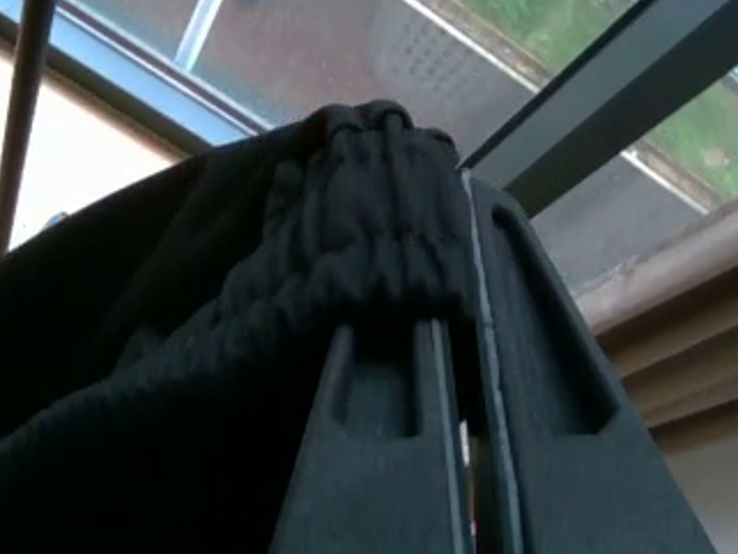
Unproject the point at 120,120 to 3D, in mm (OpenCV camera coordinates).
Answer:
(-367, -232, 1102)

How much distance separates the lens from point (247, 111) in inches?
45.34

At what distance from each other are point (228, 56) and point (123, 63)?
15.7 centimetres

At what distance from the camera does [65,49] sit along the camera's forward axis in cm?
110.4

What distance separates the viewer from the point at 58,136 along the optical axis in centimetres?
104.5

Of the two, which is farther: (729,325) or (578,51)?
(578,51)

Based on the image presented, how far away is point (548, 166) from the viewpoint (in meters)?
0.88

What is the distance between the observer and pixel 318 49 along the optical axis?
109.7cm

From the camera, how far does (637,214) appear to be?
106.9cm

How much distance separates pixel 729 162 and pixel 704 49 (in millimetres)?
299

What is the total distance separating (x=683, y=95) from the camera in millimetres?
733

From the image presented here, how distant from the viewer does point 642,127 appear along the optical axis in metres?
0.78

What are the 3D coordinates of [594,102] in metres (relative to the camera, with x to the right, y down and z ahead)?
(0.252, -0.195, 0.818)

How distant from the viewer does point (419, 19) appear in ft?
3.25

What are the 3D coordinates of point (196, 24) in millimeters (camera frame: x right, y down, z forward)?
(-264, -389, 1133)

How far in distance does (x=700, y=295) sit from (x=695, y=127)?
25.1 cm

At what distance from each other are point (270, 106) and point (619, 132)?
572 mm

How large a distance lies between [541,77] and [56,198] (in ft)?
2.23

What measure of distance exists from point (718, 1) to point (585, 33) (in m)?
0.26
